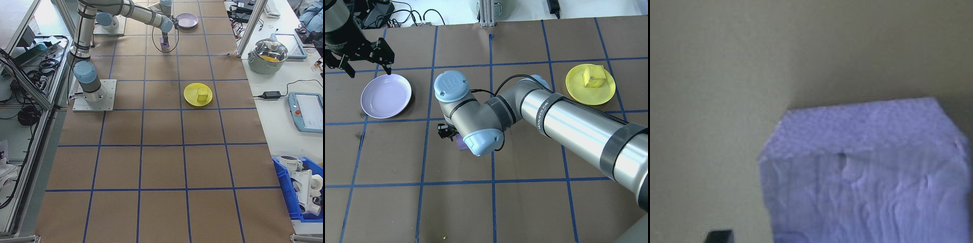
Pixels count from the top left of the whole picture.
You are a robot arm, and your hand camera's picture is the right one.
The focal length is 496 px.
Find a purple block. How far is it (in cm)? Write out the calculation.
Pixel: (867, 216)
Endpoints: (770, 221), (966, 206)
Size in pixels = √((966 - 770)² + (221 - 206)²) = 197 px
Real size ≈ 5.3 cm
Depth = focal length × real size / size in pixels = 496 × 5.3 / 197 = 13.3 cm
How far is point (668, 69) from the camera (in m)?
0.190
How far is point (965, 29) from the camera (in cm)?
18.3
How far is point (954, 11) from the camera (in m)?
0.182
